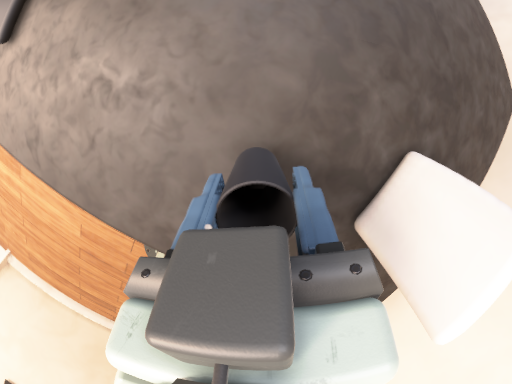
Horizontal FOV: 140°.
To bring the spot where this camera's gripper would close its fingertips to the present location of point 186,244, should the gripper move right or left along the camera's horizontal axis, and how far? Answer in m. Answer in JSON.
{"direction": "left", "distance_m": 0.021}

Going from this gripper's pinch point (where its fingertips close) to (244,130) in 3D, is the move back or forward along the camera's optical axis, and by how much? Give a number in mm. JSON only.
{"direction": "forward", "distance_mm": 60}

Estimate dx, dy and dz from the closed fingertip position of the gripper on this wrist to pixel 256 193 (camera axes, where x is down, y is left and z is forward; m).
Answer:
(0.006, 0.002, 0.038)

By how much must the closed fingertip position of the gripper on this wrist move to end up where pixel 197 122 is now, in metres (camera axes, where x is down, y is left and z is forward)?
(-0.069, 0.065, 0.051)

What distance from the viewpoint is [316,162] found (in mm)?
244

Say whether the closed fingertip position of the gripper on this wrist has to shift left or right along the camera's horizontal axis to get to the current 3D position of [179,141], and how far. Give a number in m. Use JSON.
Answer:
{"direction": "left", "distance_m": 0.086}

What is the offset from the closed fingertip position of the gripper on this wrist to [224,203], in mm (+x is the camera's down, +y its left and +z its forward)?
(13, 24, -14)

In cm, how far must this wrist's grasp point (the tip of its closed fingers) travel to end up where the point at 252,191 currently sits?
4.1

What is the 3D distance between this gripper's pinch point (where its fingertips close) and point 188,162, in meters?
0.109

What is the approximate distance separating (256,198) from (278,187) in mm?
75

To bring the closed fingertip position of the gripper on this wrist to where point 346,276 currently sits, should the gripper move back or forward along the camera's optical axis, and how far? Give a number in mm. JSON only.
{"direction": "back", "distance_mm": 97}

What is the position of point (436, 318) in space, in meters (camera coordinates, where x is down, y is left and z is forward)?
(0.117, -0.168, 0.117)

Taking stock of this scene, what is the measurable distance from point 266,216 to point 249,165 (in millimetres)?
46

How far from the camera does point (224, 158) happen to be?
0.230 meters

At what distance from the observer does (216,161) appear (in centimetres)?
23.1

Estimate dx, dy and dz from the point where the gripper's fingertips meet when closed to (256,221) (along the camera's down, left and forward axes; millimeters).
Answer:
(28, 2, 4)

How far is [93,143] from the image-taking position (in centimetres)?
20.0

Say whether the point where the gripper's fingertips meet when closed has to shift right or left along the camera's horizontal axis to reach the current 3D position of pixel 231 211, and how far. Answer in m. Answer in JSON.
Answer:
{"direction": "left", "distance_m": 0.021}

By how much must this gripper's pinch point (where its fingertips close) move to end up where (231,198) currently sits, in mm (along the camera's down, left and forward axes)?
(10, 22, 6)

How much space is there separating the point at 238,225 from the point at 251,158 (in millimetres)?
51
